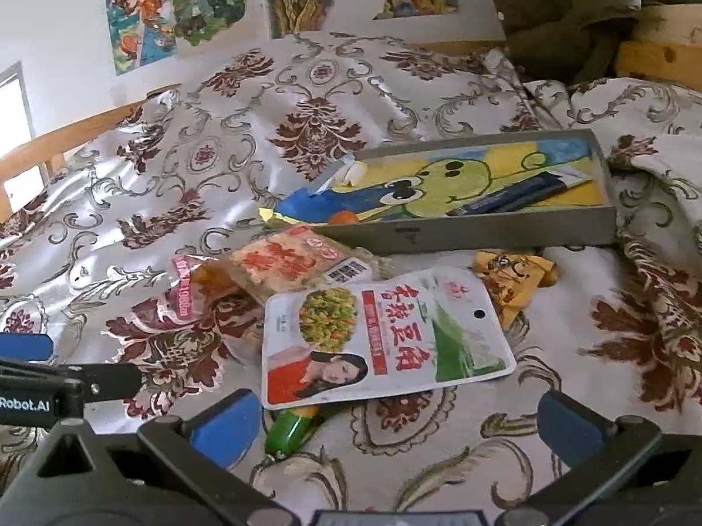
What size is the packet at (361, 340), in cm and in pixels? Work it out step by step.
True span ≈ 15.8 cm
Edges: (263, 357), (496, 317)
Span in the image = sqrt((496 - 263)^2 + (357 - 317)^2) = 236 px
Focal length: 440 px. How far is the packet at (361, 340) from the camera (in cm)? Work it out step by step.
Depth = focal length * true span / span in the image = 440 * 15.8 / 236 = 29.5 cm
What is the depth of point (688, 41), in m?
0.453
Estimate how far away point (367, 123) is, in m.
0.686
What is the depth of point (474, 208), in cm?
43.9
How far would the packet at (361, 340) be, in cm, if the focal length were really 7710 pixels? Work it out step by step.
Depth = focal length * true span / span in the image = 7710 * 15.8 / 236 = 516.2 cm
